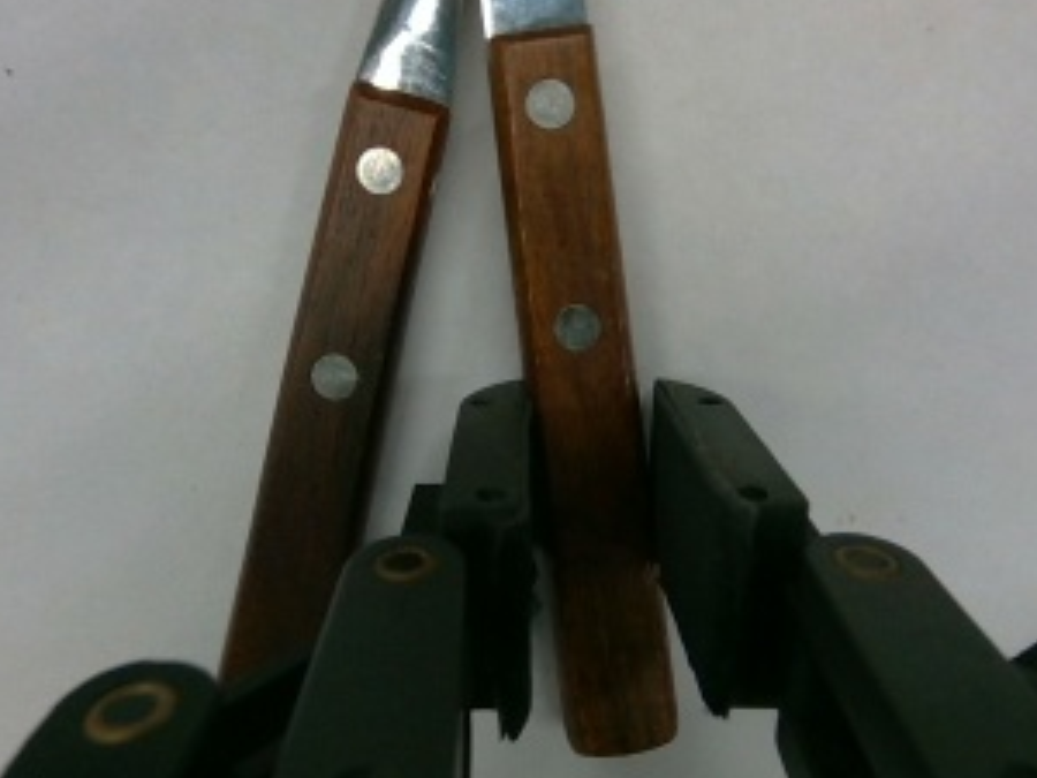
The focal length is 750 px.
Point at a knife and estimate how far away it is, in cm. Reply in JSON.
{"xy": [392, 122], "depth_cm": 9.4}
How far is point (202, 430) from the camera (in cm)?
10.5
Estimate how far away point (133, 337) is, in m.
0.103
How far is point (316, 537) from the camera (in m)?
0.091
